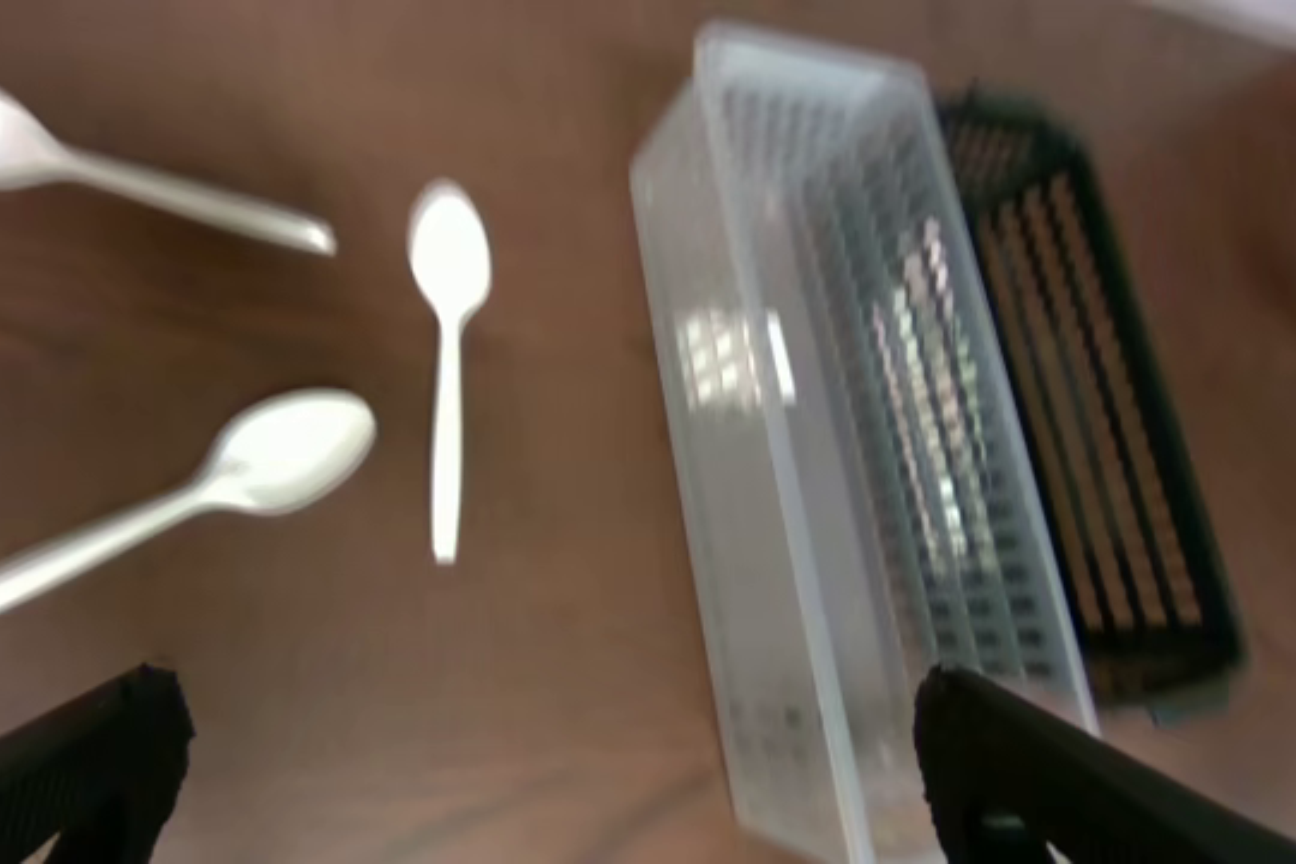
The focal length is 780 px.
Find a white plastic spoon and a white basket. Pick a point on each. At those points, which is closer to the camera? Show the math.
White plastic spoon: at (289, 452), depth ≈ 29.3 cm
White basket: at (855, 476), depth ≈ 39.8 cm
Depths: 29.3 < 39.8
Closer: white plastic spoon
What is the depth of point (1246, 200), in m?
0.663
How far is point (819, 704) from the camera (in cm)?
26.8
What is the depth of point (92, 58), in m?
0.309
